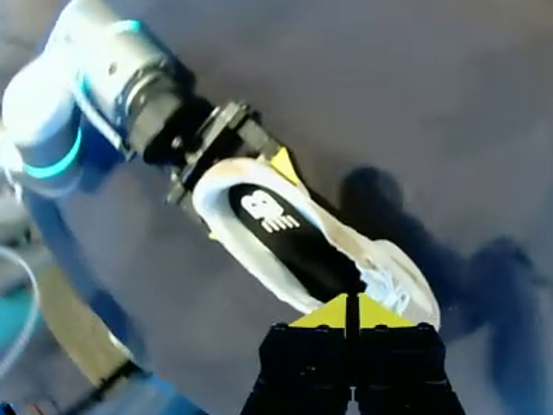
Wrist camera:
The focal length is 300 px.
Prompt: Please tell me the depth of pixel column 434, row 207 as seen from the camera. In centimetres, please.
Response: It's roughly 30.0 cm from the lens.

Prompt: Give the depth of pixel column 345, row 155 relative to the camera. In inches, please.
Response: It's 12.5 in away.

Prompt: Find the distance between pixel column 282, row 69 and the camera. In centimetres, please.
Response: Roughly 32.6 cm.

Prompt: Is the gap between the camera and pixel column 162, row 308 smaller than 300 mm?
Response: No

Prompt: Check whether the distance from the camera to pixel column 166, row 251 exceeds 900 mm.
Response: No

